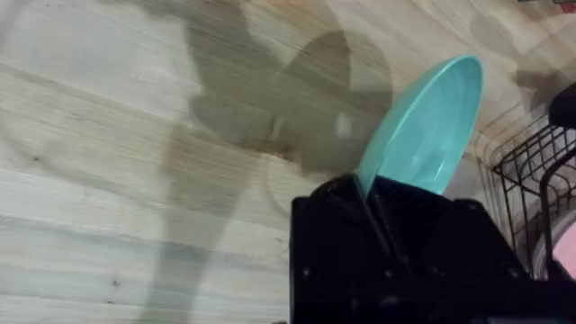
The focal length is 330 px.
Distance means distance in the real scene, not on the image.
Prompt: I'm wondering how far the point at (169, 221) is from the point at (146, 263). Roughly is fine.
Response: approximately 0.06 m

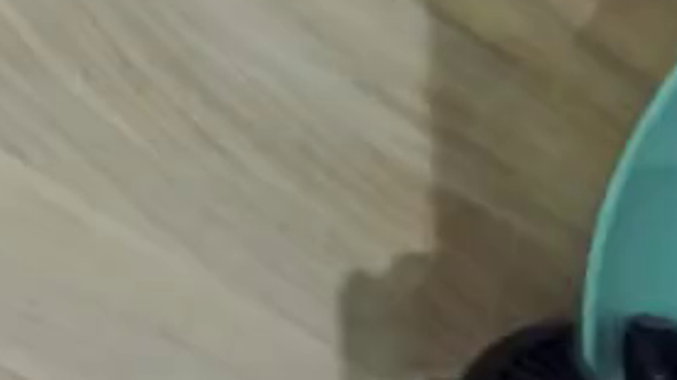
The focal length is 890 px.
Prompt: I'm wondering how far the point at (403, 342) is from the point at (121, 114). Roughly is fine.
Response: approximately 0.08 m

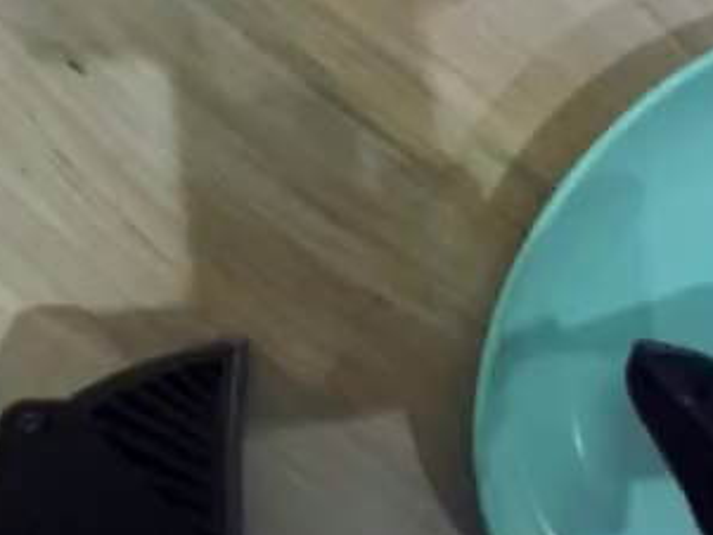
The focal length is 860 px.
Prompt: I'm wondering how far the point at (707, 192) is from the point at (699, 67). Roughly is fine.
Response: approximately 0.04 m

